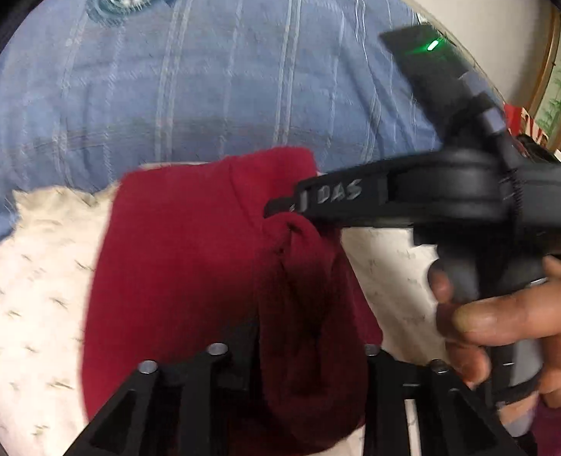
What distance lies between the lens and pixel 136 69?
0.183 metres

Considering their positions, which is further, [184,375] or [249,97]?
[249,97]

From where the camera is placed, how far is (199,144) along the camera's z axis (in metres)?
0.244

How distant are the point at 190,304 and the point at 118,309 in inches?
1.80

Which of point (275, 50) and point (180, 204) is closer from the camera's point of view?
point (180, 204)

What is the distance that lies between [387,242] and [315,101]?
18.9cm

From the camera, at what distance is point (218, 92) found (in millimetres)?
228

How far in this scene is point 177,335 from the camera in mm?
105

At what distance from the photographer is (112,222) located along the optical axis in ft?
0.514

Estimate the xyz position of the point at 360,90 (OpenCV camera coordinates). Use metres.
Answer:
(0.103, -0.185, 0.269)

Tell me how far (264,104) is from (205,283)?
8.31 inches

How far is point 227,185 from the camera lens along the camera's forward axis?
0.180m

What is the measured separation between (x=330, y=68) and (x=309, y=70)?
29mm

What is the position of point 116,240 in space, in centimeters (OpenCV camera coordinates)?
(-11.8, 0.7, 14.3)

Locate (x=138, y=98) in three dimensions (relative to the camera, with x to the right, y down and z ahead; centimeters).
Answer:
(-15.4, -14.1, 19.8)

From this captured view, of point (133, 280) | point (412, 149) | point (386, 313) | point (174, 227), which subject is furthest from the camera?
point (412, 149)

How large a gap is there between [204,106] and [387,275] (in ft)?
0.857

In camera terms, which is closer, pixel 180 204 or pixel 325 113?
pixel 180 204

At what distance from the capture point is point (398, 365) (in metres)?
0.065

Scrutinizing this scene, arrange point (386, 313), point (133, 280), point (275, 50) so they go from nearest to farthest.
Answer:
1. point (133, 280)
2. point (386, 313)
3. point (275, 50)

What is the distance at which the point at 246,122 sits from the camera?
0.827ft

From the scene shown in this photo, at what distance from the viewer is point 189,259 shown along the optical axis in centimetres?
13.8

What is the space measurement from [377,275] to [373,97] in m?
0.236
